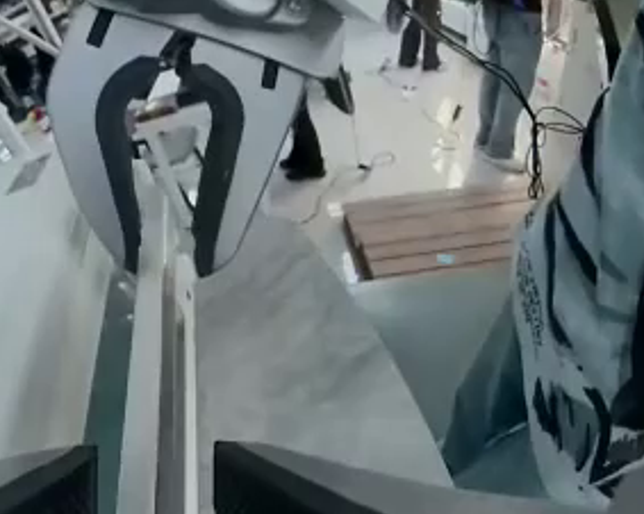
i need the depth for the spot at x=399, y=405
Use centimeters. It's 34.7 cm away.
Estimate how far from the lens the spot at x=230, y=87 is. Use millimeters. That's 130 mm.
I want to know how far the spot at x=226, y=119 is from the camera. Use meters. The spot at x=226, y=119 sits about 0.139 m away.
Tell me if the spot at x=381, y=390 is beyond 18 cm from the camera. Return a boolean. true
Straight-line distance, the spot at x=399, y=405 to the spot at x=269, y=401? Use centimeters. About 13.0 cm apart.
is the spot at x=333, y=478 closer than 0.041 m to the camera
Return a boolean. false
